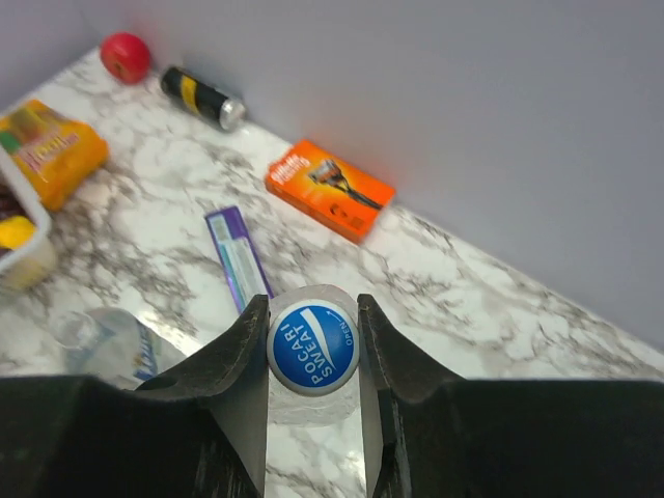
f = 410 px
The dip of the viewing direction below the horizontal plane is 62°.
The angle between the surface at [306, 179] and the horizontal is 1°.
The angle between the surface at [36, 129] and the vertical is 85°.
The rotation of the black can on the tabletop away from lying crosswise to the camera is 29°.
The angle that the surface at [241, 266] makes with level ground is 1°.
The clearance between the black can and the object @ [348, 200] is 107 mm.
